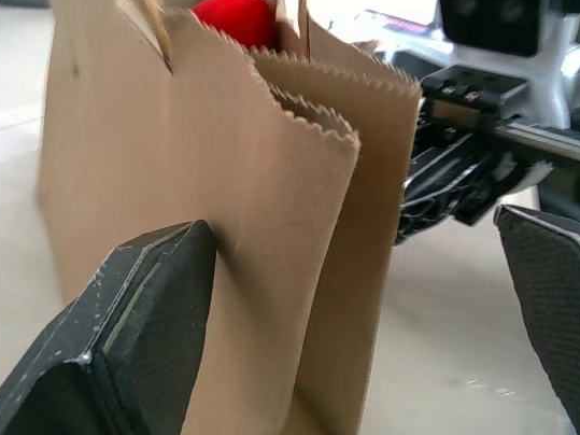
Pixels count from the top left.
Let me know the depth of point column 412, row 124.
approx. 7.7 cm
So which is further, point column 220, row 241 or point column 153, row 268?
point column 220, row 241
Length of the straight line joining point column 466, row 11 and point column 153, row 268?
approx. 14.0 cm
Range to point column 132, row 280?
approx. 6.7 cm
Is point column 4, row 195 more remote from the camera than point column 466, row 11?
yes
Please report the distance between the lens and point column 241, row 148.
approx. 8.6 cm
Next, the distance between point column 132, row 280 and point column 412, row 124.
approx. 5.5 cm
